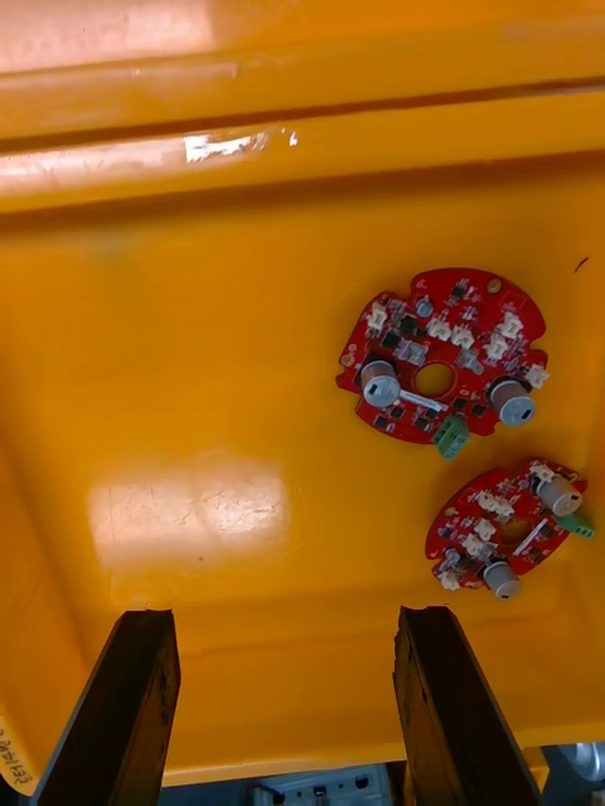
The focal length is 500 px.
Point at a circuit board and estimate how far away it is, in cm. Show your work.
Location: (482, 331)
Endpoints: (341, 360), (542, 350)
Apparent size = sqrt((542 - 341)**2 + (360 - 350)**2) = 201 px
Physical size ~ 9.0 cm
Depth = focal length * physical size / apparent size = 500 * 9.0 / 201 = 22.4 cm
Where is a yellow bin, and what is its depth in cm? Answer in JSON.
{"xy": [185, 247], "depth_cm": 20.7}
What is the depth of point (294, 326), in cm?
22.4
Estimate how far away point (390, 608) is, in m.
0.30
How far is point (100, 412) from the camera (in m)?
0.24
